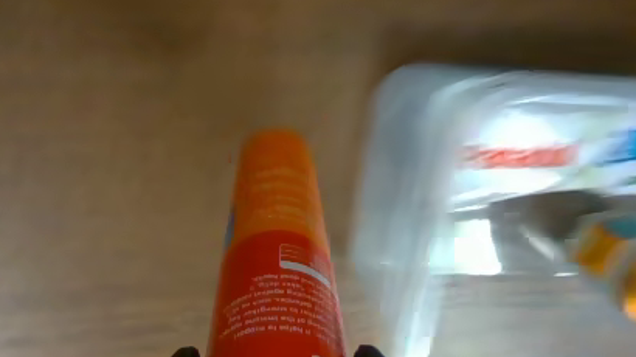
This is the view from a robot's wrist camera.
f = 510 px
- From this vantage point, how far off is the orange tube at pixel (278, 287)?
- roughly 97 mm
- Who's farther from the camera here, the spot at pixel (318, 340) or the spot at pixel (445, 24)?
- the spot at pixel (445, 24)
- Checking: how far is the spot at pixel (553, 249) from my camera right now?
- roughly 297 mm
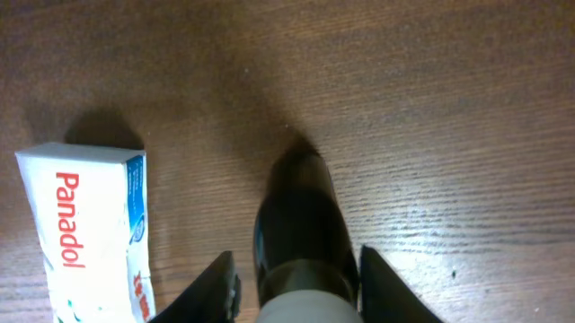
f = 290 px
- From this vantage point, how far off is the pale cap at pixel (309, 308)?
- roughly 65 mm
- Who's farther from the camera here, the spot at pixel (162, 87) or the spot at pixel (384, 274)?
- the spot at pixel (162, 87)
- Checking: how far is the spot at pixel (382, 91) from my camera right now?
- roughly 144 mm
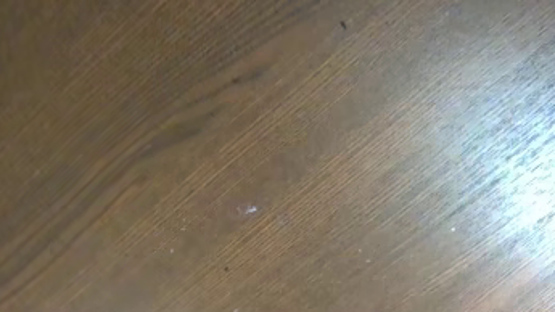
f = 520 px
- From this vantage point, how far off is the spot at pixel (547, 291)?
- roughly 367 mm
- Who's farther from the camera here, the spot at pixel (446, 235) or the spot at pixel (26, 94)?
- the spot at pixel (446, 235)
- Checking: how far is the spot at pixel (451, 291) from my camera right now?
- roughly 359 mm
